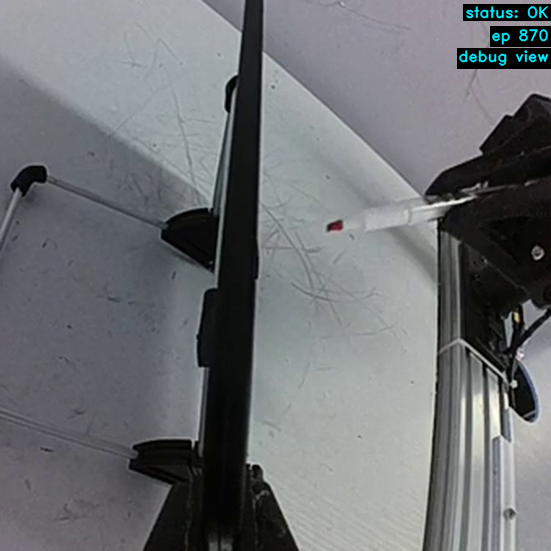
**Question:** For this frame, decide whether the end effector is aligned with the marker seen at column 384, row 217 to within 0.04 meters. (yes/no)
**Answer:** No

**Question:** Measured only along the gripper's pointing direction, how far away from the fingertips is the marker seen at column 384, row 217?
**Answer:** The marker seen at column 384, row 217: 0.121 meters.

